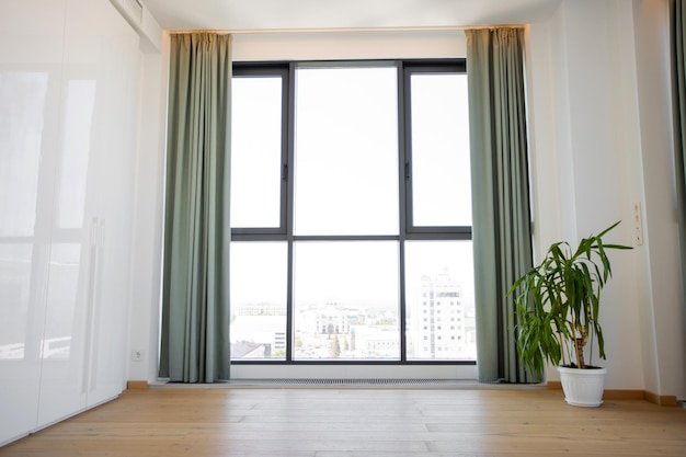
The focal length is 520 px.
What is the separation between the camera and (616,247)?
2.92m

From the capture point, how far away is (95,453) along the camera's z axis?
2.14 m

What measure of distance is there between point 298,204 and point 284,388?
1.36m

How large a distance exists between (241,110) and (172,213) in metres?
0.98

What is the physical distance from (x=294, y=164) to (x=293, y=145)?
0.50ft

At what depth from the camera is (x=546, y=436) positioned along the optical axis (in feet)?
7.75

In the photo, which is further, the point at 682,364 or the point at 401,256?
the point at 401,256

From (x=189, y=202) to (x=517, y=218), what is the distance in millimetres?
2345

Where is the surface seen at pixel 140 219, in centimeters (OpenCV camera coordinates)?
(-143, -6, 367)

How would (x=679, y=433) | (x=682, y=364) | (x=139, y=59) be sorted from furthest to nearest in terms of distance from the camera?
(x=139, y=59) > (x=682, y=364) > (x=679, y=433)

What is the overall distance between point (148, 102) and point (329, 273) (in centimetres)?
182

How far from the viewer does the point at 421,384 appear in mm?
3584

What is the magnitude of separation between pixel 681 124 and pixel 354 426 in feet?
8.07

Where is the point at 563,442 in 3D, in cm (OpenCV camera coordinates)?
(97, 94, 228)

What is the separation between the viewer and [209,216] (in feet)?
12.1

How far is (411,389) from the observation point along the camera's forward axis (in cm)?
343

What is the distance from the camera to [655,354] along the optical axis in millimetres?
3062

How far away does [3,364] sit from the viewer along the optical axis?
217cm

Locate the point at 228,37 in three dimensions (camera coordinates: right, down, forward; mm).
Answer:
(-857, -1426, 3891)

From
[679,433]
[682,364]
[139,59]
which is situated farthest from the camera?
[139,59]

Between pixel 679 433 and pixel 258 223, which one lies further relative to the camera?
pixel 258 223

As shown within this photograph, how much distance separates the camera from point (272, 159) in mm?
4023

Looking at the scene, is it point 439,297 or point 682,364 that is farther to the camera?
point 439,297
